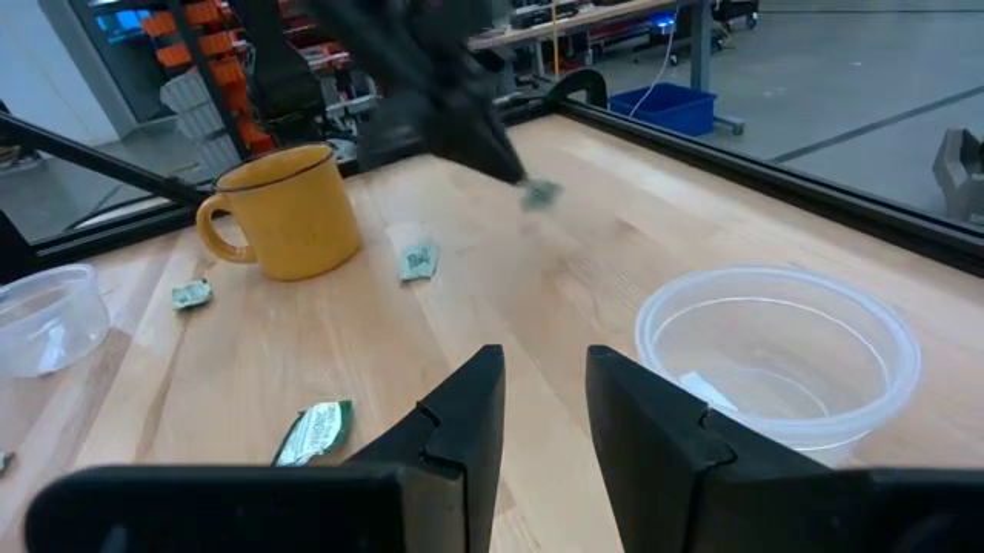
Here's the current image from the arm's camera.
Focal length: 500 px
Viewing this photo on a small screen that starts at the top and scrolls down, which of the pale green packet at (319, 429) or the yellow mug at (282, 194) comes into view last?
the pale green packet

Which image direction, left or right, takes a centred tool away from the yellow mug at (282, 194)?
right

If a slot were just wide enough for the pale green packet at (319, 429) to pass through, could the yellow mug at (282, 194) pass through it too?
no

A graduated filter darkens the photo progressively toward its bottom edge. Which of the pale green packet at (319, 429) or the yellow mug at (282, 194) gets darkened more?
the pale green packet

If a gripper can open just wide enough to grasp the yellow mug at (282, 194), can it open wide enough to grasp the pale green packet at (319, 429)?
yes

